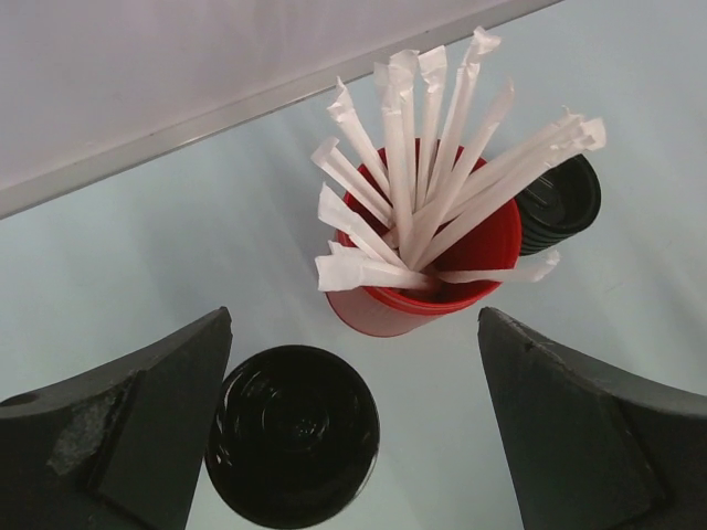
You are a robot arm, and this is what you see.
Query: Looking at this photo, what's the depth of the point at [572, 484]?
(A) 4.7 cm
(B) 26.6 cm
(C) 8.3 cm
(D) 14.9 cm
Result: C
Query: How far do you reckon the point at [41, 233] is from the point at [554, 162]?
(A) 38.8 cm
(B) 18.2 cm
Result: A
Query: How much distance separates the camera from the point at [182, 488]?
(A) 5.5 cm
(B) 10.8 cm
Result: B
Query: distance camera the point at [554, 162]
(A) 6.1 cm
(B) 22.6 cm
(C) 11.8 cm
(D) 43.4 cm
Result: B
